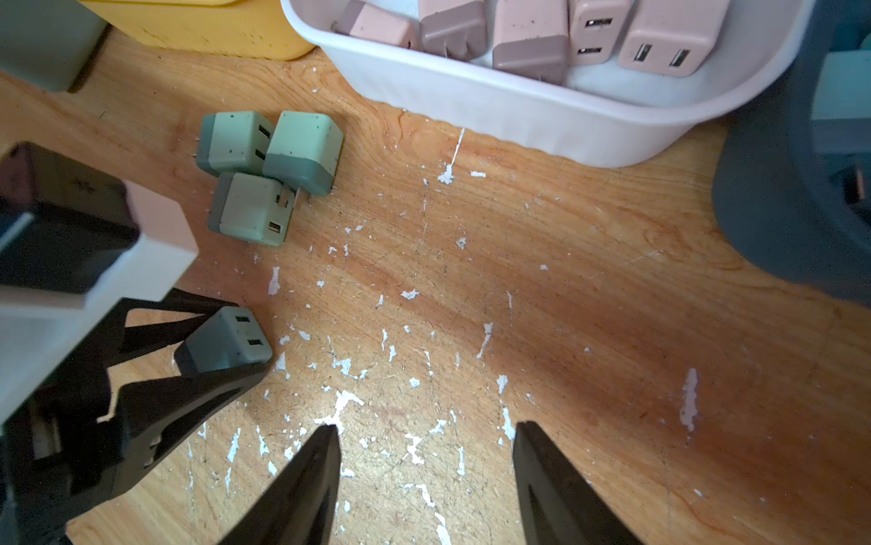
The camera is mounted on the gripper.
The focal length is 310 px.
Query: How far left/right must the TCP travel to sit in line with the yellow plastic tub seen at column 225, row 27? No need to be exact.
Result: left: 15 cm
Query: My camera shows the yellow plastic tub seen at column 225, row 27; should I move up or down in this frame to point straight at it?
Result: up
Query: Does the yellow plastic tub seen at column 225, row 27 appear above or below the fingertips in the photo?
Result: above
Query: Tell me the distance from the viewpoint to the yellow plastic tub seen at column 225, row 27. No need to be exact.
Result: 22 cm
